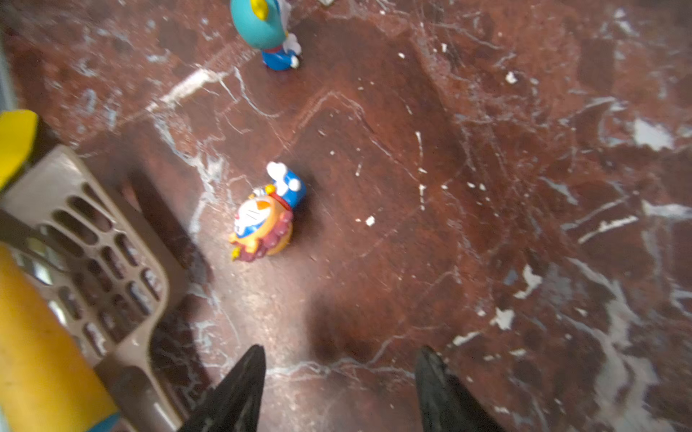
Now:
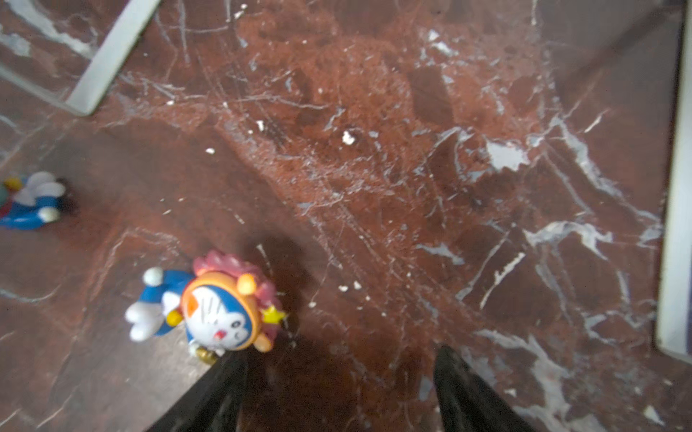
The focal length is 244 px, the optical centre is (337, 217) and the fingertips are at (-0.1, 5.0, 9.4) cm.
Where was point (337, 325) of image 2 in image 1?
[458, 208]
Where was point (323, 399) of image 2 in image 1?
[432, 251]
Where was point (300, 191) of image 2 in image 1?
[460, 105]
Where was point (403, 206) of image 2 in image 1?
[539, 144]
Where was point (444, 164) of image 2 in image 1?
[588, 123]
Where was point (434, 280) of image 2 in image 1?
[546, 207]
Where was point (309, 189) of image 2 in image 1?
[467, 106]
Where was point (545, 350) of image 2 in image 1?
[625, 296]
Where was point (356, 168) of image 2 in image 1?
[510, 102]
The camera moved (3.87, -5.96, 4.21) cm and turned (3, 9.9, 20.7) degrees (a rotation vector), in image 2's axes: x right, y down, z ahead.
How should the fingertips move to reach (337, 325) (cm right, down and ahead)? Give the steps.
Match in image 1: (458, 208)
Lens distortion: small
Corrected for the turn = (458, 208) rotated by (-3, -9.9, -20.7) degrees = (402, 189)
Parallax in y = 189 - 325 = -136 px
Pixels from centre = 189 - 217 = -28 px
Depth = (focal length * move down - pixels from centre * move ahead) / parallax = (244 * (-5.96) - (-28) * 4.21) / (-136) = (-1454.24 - (-117.88)) / (-136) = -1336.36 / (-136) = 9.8 cm
Right of the camera ~ 0.0 cm
Down from the camera ~ 4.1 cm
From the fingertips = (right, down, depth) - fingertips = (0.0, 4.1, 9.8) - (-0.1, 5.0, 9.4) = (0.1, -0.9, 0.4) cm
Is that point where the fingertips would close? maybe
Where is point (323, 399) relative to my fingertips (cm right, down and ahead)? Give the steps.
Match in image 1: (432, 251)
Lens distortion: small
Corrected for the turn = (432, 251) rotated by (-3, -9.9, -20.7) degrees = (395, 235)
Parallax in y = 235 - 399 = -164 px
Pixels from centre = 235 - 217 = 18 px
Depth = (focal length * move down - pixels from centre * move ahead) / parallax = (244 * (-5.96) - 18 * 4.21) / (-164) = (-1454.24 - 75.78) / (-164) = -1530.02 / (-164) = 9.3 cm
Right of the camera ~ -0.5 cm
Down from the camera ~ 6.5 cm
From the fingertips = (right, down, depth) - fingertips = (-0.5, 6.5, 9.3) - (-0.1, 5.0, 9.4) = (-0.4, 1.5, -0.1) cm
Is that point where the fingertips would close? maybe
